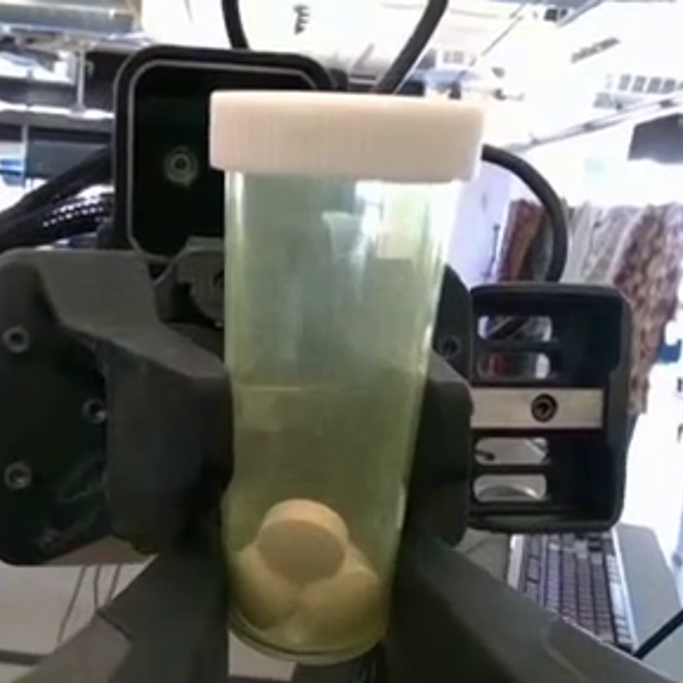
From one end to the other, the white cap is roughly 2.7 cm.
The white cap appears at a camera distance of 7.3 cm.
